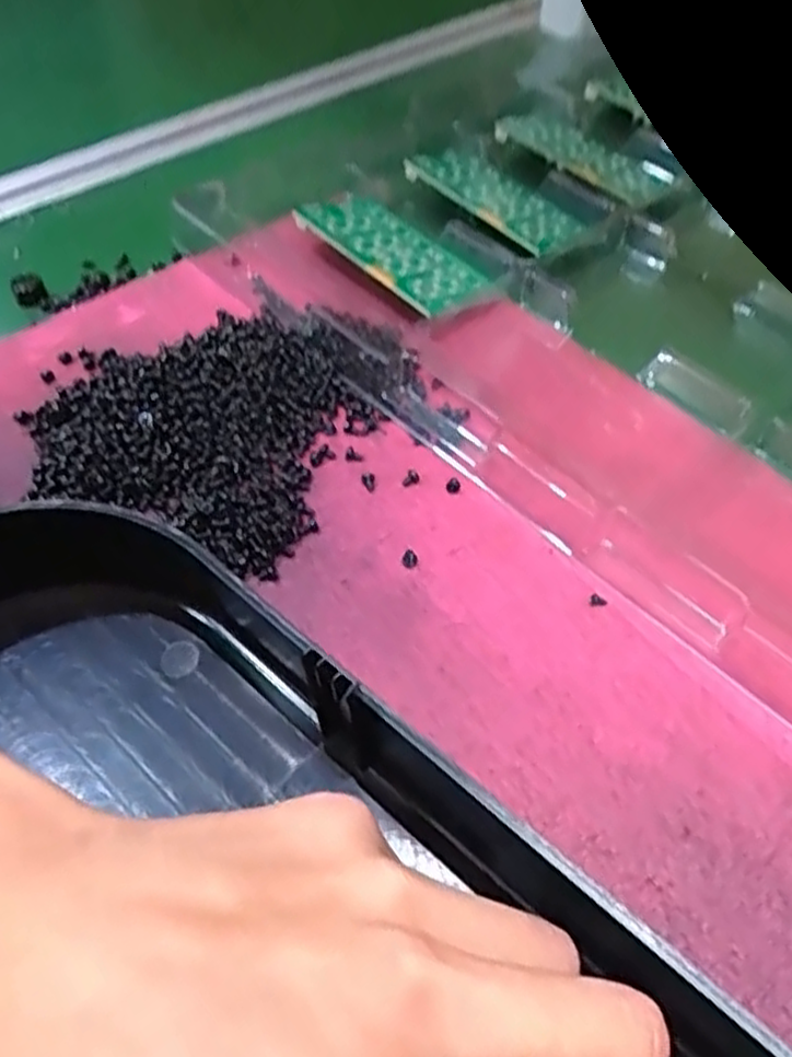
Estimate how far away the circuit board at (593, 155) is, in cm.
42.2
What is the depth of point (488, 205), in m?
0.390
